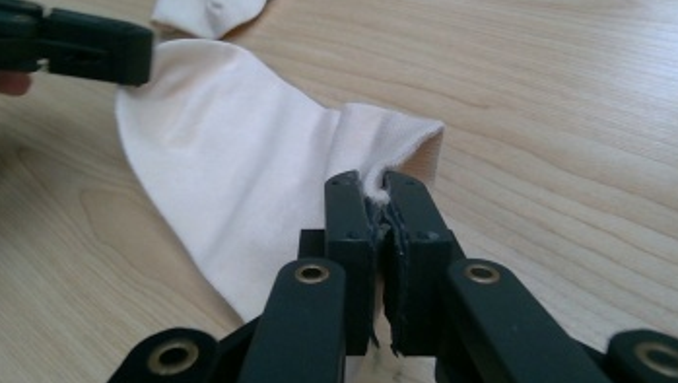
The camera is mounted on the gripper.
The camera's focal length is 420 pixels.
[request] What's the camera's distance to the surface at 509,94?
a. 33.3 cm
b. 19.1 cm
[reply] b
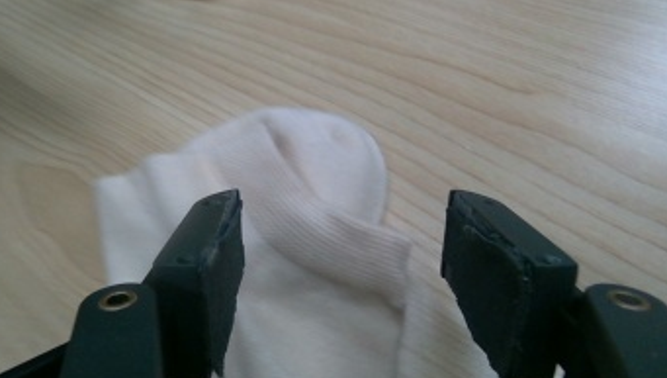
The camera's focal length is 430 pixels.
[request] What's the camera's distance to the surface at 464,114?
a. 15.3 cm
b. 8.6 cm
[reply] a
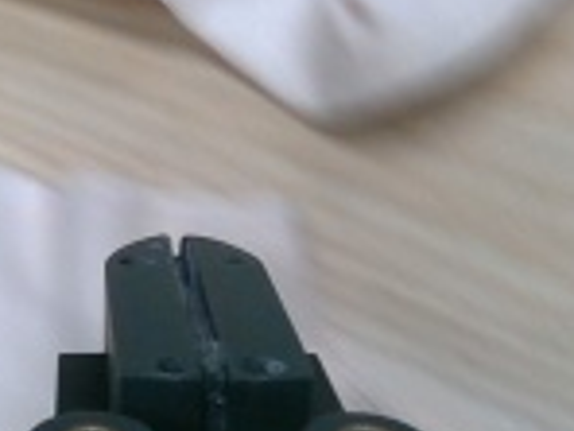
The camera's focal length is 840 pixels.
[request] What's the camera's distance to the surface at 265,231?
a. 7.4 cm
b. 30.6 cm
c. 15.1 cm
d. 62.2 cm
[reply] c
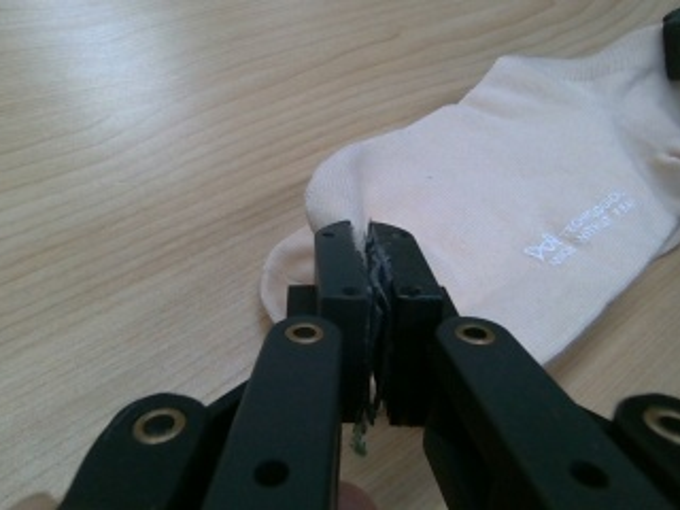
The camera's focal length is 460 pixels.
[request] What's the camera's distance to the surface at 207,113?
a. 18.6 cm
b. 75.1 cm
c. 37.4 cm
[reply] a
